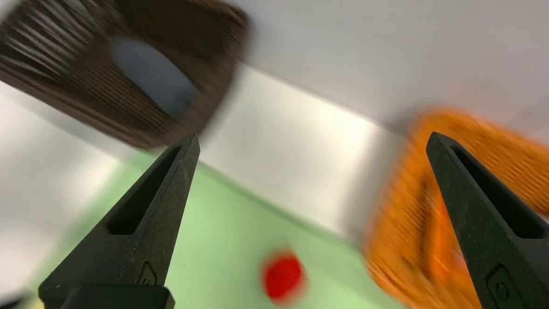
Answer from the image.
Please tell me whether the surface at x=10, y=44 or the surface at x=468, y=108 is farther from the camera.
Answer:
the surface at x=10, y=44
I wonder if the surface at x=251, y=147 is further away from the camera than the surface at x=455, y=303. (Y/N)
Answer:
Y
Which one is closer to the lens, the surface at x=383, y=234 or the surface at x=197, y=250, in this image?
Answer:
the surface at x=383, y=234
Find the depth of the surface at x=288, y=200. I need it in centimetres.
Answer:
38 centimeters
